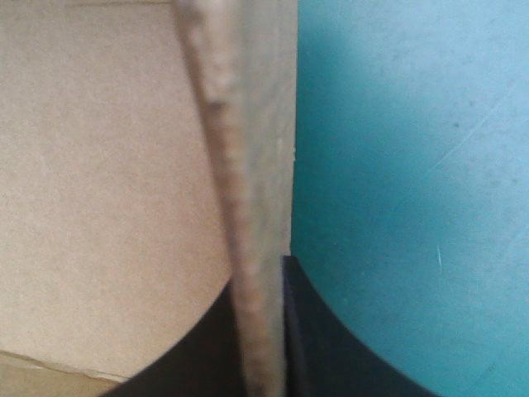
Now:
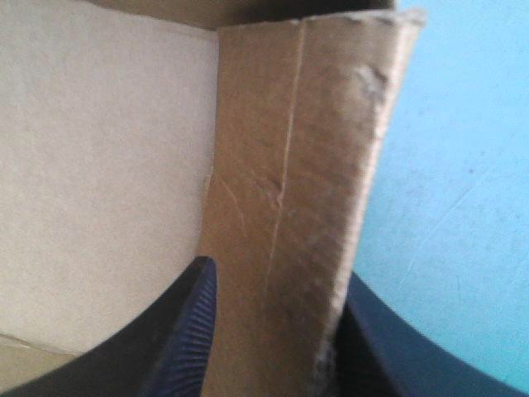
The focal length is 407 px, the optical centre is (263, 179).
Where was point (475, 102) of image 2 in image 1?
[449, 52]
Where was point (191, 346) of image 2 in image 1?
on the gripper
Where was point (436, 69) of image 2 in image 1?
[403, 16]
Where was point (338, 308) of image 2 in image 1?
moved
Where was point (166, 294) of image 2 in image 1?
on the gripper
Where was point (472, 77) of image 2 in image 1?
[445, 23]
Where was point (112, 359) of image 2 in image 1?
on the gripper
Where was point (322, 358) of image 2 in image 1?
moved
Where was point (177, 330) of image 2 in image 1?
on the gripper
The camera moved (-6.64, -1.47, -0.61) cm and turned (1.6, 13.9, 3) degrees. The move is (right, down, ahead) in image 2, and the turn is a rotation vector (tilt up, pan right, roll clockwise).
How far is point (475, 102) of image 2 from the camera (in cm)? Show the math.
Same point in image 1: (449, 52)
Lens distortion: small
With the camera's turn undone = (449, 52) rotated by (-1.6, -13.9, -3) degrees = (333, 67)
Shift in x = 333 − 475 = -142 px
Pixels from centre = 333 − 263 = 70 px
Depth = (focal length × move right − pixels from centre × move ahead) ÷ shift = (407 × (-6.64) − 70 × (-0.61)) ÷ (-142) = (-2702.48 − (-42.7)) ÷ (-142) = -2659.78 ÷ (-142) = 18.7 cm
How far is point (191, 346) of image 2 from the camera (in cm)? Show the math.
Same point in image 1: it moves with the camera, so can't triangulate
Estimated depth ≈ 8.9 cm
